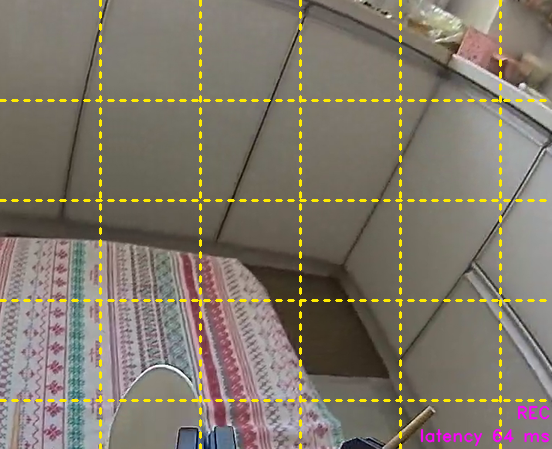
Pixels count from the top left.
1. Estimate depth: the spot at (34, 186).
about 0.991 meters
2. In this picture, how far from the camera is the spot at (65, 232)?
about 1.083 meters
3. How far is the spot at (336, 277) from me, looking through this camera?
about 1.457 meters
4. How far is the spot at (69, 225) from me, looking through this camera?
about 1.079 meters
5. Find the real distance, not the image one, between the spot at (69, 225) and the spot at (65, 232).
about 0.021 meters
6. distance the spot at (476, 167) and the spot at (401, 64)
about 0.303 meters
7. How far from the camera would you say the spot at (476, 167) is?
about 1.000 meters
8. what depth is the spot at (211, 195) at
about 1.149 meters
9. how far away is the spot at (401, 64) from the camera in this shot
about 1.088 meters
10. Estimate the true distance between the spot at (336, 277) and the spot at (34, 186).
about 0.910 meters
